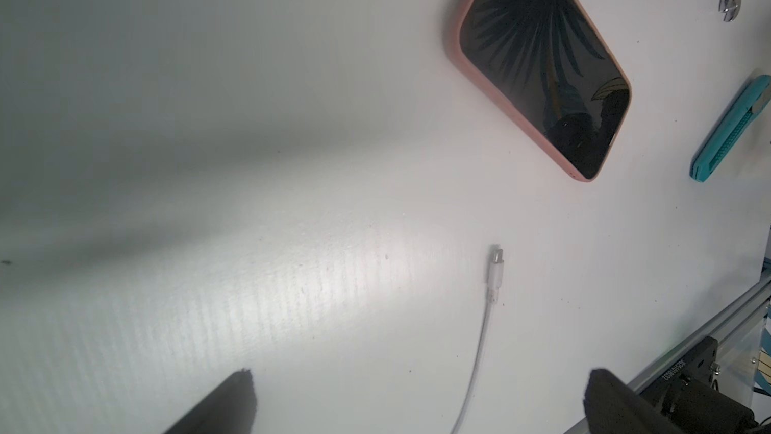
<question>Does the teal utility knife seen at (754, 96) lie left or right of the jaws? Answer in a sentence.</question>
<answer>Compared with the jaws, the teal utility knife seen at (754, 96) is off to the right.</answer>
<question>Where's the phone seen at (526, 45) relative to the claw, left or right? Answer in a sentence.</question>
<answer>In this image, the phone seen at (526, 45) sits on the gripper's right.</answer>
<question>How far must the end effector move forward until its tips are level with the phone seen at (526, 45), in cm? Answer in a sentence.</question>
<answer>Projected onto the approach axis, the distance from the fingertips to the phone seen at (526, 45) comes to 13.6 centimetres.</answer>
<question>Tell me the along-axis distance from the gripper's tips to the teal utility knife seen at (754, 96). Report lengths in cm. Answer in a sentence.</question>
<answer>Measured along the approach axis, the fingertips are short of the teal utility knife seen at (754, 96) by 28.0 centimetres.</answer>
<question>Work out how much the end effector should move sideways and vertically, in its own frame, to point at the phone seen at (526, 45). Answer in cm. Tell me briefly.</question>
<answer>Move the gripper 5.9 centimetres right and 6.9 centimetres up.</answer>
